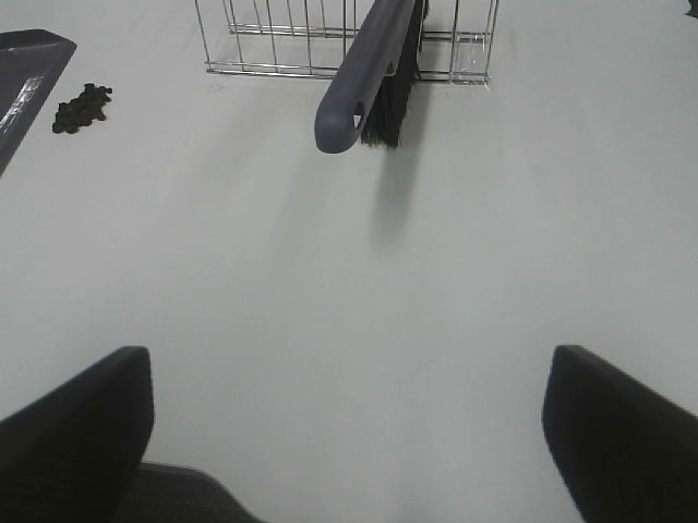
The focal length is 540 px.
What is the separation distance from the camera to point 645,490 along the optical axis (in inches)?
3.43

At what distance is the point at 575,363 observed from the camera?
0.108 meters

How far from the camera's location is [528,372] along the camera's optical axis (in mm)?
360

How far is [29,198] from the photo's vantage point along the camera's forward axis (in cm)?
47.3

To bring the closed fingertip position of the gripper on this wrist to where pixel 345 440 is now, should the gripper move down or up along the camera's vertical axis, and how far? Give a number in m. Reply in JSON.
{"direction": "down", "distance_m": 0.090}

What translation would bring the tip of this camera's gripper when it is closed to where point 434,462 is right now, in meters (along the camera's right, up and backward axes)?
(0.051, -0.100, -0.206)

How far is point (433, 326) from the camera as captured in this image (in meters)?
0.384

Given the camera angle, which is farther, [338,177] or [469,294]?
[338,177]

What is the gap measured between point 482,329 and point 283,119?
0.935 ft

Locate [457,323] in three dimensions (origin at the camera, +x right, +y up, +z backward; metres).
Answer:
(0.076, -0.057, -0.384)

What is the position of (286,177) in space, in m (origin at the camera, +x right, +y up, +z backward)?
(-0.056, 0.058, -0.482)

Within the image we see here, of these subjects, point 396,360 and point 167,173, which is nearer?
point 396,360

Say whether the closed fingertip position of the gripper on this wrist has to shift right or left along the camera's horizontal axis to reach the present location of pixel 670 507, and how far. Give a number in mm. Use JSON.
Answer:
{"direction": "right", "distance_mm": 47}

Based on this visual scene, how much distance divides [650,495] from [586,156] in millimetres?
448

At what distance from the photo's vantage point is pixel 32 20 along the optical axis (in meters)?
0.658

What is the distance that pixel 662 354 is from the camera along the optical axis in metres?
0.366

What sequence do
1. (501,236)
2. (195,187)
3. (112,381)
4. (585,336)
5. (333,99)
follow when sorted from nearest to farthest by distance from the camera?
(112,381) < (333,99) < (585,336) < (501,236) < (195,187)

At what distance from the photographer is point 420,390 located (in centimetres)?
35.5

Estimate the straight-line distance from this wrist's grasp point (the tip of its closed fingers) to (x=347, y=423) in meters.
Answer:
0.237

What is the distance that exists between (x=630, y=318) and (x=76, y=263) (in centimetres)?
41.2

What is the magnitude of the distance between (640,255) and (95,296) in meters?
0.410

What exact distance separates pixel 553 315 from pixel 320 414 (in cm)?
17.7

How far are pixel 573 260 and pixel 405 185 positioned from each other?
0.484 ft

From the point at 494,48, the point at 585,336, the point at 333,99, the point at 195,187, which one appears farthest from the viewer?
the point at 494,48

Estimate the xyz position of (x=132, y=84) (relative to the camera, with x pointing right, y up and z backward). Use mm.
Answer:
(-226, 165, -573)

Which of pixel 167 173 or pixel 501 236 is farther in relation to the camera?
pixel 167 173

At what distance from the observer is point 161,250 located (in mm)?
434
